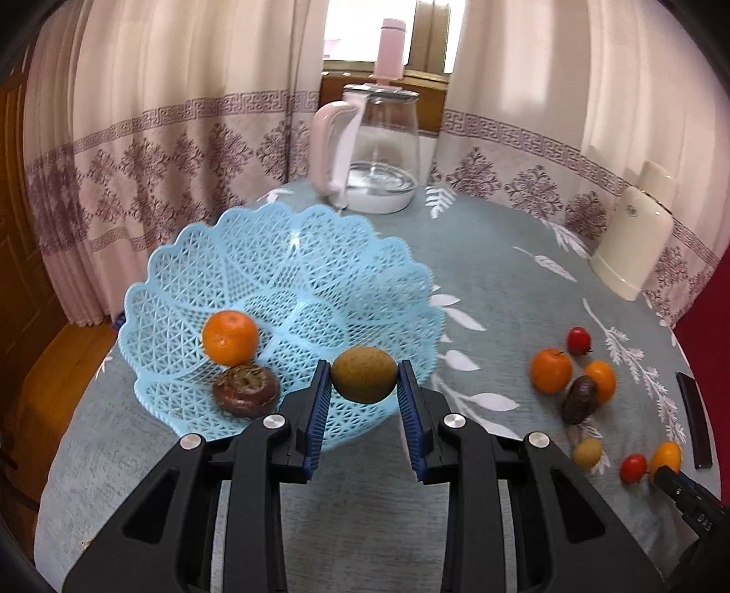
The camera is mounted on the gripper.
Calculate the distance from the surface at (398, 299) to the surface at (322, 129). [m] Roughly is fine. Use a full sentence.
The vector from the surface at (398, 299) to the surface at (322, 129) has a length of 0.23 metres.
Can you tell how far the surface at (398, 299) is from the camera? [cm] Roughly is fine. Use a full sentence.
The range from the camera to the surface at (398, 299) is 21 centimetres.
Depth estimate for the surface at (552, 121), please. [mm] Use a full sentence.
From the viewpoint of this photo, the surface at (552, 121) is 401 millimetres away.
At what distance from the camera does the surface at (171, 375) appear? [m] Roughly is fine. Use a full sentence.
The distance from the camera to the surface at (171, 375) is 0.14 metres.
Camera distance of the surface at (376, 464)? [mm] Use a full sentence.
The surface at (376, 464) has a depth from the camera of 147 millimetres.
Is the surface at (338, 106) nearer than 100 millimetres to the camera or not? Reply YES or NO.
NO
